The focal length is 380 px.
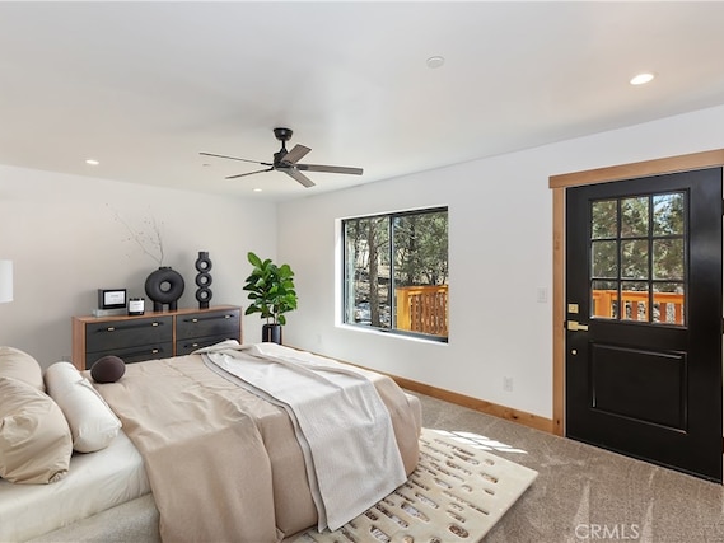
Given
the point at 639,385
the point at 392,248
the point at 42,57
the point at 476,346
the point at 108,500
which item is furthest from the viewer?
the point at 392,248

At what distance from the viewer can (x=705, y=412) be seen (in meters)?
2.41

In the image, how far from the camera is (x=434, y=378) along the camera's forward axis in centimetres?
397

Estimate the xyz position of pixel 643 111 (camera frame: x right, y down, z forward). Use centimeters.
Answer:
(183, -104, 243)

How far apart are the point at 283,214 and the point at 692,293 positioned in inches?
197

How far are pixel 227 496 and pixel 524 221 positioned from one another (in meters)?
2.91

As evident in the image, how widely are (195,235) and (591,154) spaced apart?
15.3 ft

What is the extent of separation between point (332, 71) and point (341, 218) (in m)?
3.11

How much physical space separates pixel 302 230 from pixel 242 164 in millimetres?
1941

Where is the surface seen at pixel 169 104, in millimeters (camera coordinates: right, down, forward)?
(-1186, -1032, 2411)

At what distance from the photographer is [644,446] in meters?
2.65

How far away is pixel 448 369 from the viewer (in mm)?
3843

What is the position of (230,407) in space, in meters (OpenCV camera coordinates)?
(-0.67, 0.70, 2.00)

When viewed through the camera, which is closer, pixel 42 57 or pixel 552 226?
pixel 42 57

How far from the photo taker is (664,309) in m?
2.60

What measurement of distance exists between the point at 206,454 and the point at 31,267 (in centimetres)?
380

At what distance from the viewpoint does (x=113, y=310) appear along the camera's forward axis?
4366mm

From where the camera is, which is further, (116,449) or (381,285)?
(381,285)

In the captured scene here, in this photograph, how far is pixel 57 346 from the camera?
4274mm

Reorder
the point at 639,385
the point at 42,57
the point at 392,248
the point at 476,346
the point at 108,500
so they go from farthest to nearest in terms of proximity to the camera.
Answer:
the point at 392,248, the point at 476,346, the point at 639,385, the point at 42,57, the point at 108,500

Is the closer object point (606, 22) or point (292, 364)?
point (606, 22)

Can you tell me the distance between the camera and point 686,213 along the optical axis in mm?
2485

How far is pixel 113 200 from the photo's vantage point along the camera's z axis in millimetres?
4601
